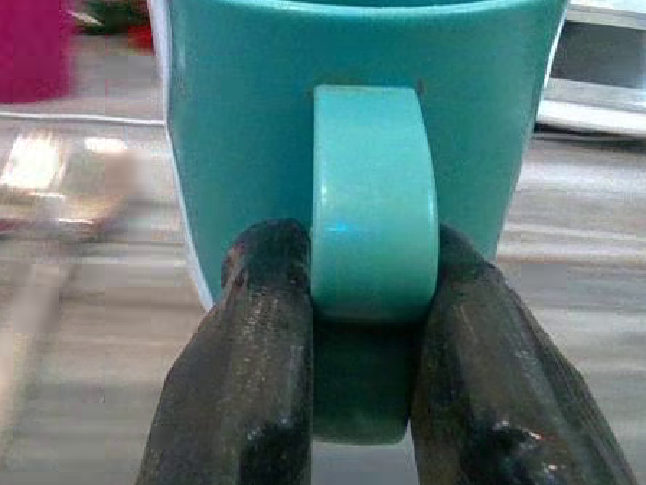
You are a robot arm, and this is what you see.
| the surface at (626, 282)-to-surface at (616, 233) depth gap | 46 mm. |
| 3D dist the surface at (100, 197) to the surface at (103, 165) | 21 mm. |
| less depth (the surface at (16, 51) vs the surface at (229, 19)) | The surface at (229, 19). |
| distance camera to the surface at (100, 197) | 257 mm. |
| the surface at (335, 140) depth estimate | 77 mm. |
| the surface at (103, 165) z-depth | 270 mm. |
